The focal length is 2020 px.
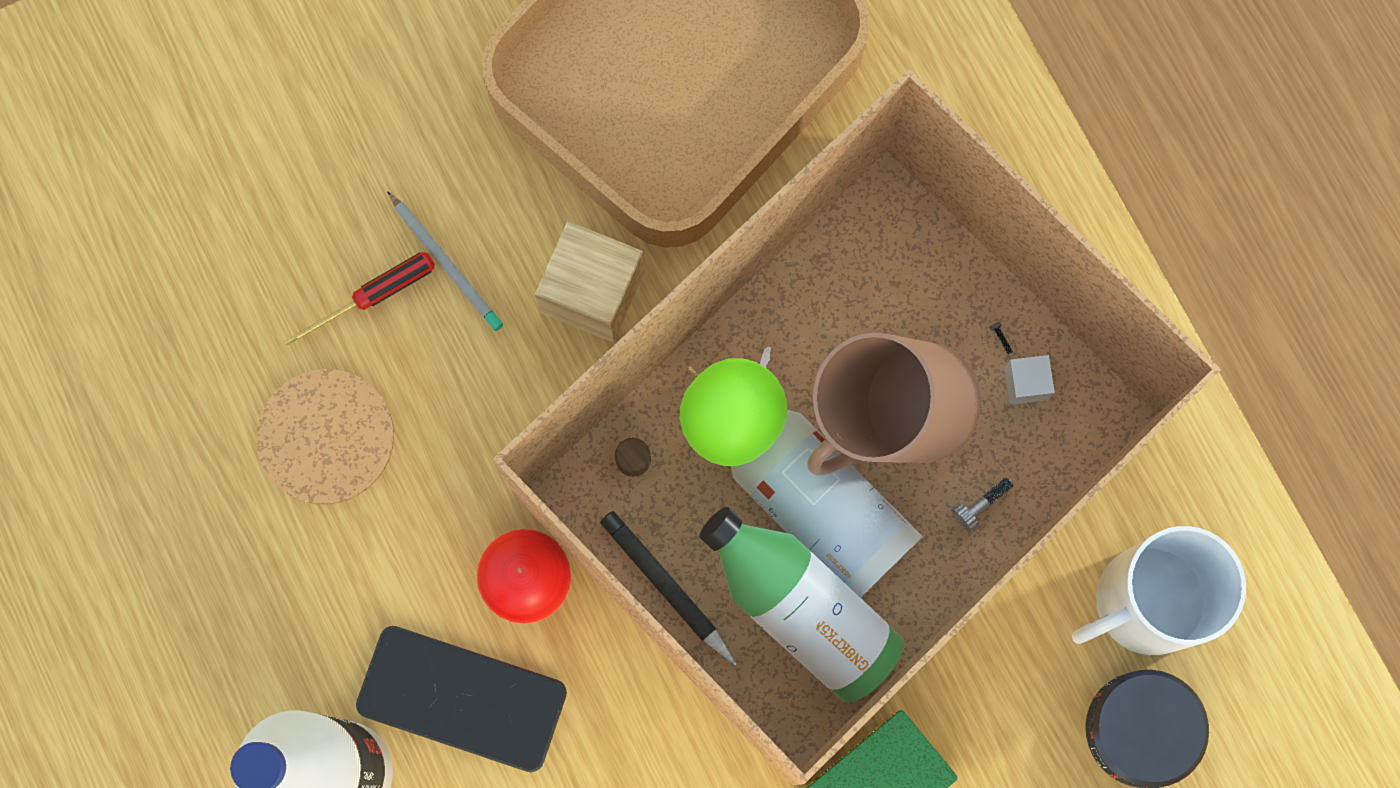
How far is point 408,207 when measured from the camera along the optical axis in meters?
1.58

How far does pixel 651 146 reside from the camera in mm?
1585

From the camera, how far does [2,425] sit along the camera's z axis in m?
1.54

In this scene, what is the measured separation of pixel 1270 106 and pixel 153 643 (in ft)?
4.63

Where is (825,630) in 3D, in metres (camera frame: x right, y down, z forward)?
(0.088, 0.167, 1.425)

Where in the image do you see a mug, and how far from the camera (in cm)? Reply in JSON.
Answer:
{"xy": [892, 402], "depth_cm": 148.6}

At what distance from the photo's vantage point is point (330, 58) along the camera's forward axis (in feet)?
5.25

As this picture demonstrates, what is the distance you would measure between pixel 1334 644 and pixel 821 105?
22.25 inches

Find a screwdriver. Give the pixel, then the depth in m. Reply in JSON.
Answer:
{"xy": [381, 288], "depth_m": 1.548}

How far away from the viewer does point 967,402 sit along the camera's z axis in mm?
1432

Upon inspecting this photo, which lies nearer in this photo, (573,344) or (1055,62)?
(573,344)

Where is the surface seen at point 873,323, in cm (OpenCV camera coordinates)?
(13.4, -5.4, 155.8)

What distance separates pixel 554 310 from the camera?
60.23 inches

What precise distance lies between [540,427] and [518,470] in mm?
71

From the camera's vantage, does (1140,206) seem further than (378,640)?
Yes

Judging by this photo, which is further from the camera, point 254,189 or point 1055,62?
point 1055,62

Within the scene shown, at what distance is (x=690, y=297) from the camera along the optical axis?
1434mm

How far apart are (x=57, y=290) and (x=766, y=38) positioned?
23.08 inches

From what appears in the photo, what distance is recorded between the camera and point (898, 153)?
1.57 metres
